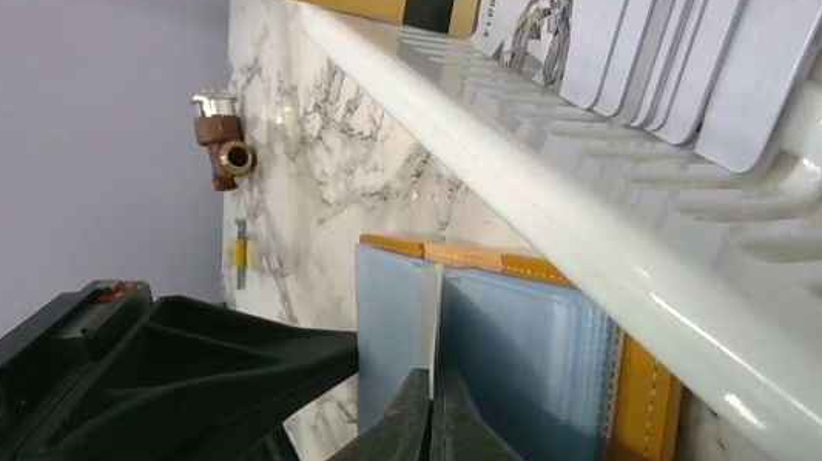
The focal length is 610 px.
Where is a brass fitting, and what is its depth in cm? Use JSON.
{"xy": [216, 121], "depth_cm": 49.2}
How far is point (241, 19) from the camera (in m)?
0.520
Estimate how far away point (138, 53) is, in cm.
60.3
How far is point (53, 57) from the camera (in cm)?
57.4
